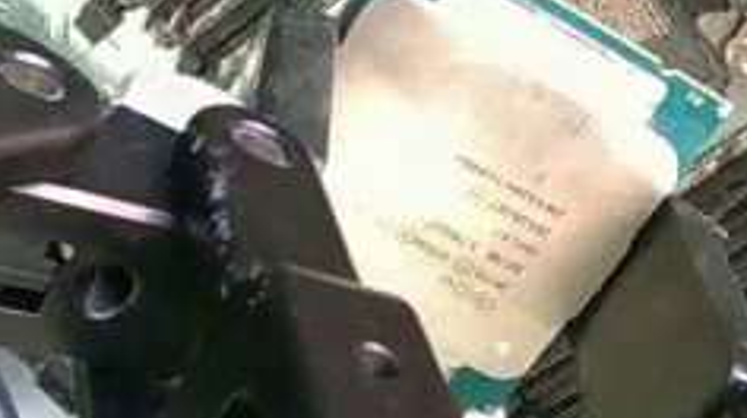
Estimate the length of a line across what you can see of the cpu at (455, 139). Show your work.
Physical size ≈ 4.3 cm
Endpoints: (336, 42), (611, 266)
Size in the image = √((611 − 336)² + (266 − 42)²) = 355 px
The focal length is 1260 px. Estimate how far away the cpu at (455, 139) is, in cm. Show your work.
Depth = focal length × physical size ÷ size in the image = 1260 × 4.3 ÷ 355 = 15.3 cm
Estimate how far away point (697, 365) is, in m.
0.130
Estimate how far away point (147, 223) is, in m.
0.104
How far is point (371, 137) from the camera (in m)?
0.143
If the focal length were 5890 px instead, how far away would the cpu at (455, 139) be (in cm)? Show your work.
Depth = focal length × physical size ÷ size in the image = 5890 × 4.3 ÷ 355 = 71.3 cm
